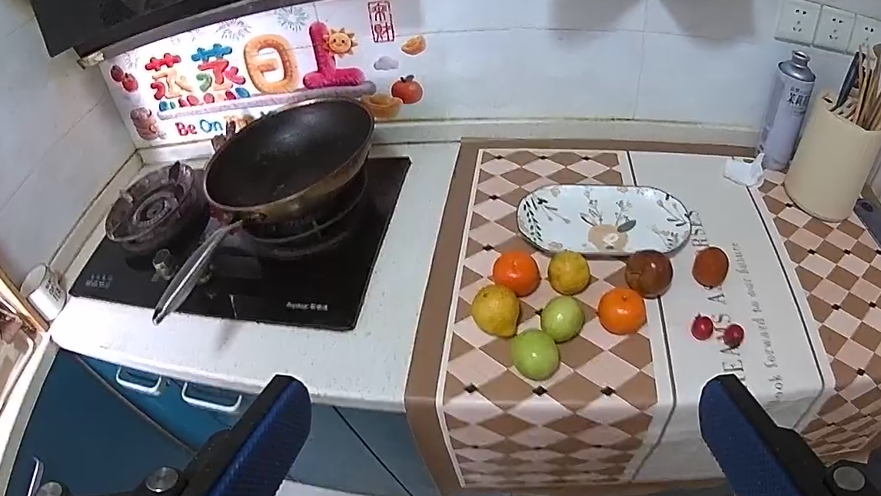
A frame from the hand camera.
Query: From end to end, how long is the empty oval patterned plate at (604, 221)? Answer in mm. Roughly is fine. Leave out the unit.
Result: 277
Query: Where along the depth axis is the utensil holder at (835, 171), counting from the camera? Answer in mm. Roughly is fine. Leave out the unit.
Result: 660
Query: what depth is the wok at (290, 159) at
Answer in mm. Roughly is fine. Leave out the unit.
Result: 785
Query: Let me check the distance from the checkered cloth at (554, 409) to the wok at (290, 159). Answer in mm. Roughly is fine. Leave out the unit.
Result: 620
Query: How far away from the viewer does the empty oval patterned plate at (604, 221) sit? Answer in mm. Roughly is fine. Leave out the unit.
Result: 735
